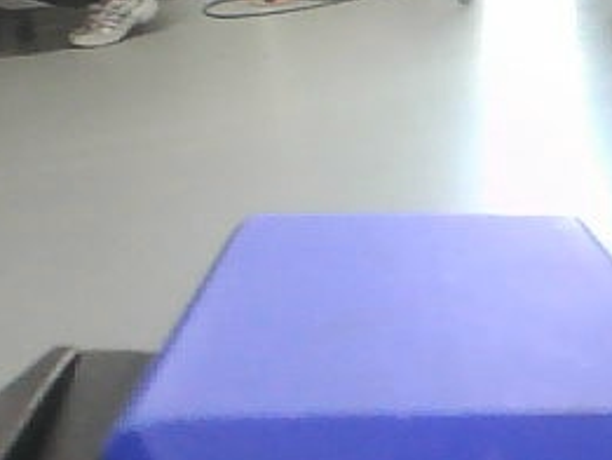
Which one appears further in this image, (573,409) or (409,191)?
(409,191)

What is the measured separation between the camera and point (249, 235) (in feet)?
0.365

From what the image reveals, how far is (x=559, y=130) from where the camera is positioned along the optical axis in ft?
9.165

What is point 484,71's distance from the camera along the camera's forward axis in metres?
3.238

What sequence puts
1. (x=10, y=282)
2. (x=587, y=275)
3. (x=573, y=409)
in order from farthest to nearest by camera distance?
1. (x=10, y=282)
2. (x=587, y=275)
3. (x=573, y=409)

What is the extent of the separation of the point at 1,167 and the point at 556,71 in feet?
4.899

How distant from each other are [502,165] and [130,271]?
0.885m

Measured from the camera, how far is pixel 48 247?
98.78 inches

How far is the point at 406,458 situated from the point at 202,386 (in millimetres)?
17

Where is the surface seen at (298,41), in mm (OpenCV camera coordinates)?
(-22, -597, 3652)

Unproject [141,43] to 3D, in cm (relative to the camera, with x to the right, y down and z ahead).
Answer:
(-52.4, -60.2, 377.4)

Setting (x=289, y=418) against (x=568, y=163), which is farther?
(x=568, y=163)

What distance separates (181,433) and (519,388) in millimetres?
23

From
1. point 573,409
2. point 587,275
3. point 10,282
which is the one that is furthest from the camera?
point 10,282

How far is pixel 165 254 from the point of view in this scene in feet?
7.933

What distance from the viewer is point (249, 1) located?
4091 mm

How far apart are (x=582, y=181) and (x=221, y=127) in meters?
0.982

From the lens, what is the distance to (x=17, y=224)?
262.2 centimetres

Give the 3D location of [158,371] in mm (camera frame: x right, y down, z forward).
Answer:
(-11, 10, 87)

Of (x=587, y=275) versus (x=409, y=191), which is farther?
(x=409, y=191)

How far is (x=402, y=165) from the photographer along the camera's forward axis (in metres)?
2.710

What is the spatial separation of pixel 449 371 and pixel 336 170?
8.668ft

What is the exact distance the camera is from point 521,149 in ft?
8.948
